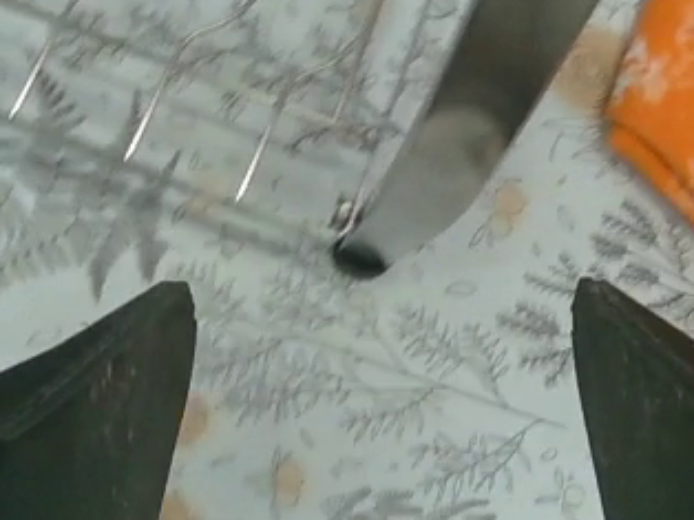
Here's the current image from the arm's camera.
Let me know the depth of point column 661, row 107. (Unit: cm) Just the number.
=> 32.3
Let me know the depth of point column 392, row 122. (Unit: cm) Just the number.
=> 33.4
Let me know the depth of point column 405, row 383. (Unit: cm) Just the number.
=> 32.7
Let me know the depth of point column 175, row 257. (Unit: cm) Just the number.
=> 32.3
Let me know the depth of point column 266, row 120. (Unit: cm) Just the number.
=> 33.0
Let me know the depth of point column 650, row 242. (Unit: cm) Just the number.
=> 34.0
